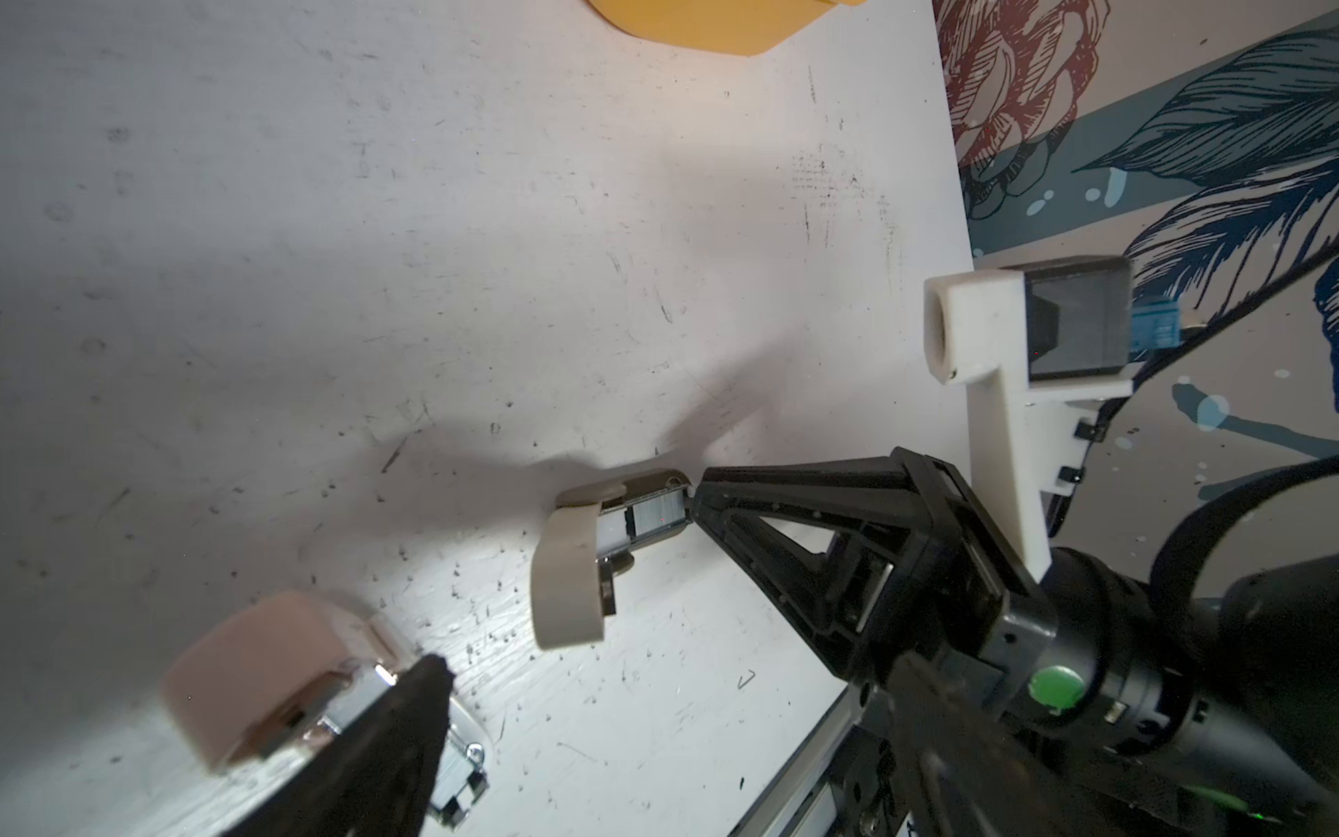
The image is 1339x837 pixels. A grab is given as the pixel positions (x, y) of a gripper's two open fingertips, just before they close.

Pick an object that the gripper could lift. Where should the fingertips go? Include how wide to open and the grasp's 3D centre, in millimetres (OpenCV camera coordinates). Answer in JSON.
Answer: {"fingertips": [[158, 753], [381, 557]], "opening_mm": 45, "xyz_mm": [-80, 46, 98]}

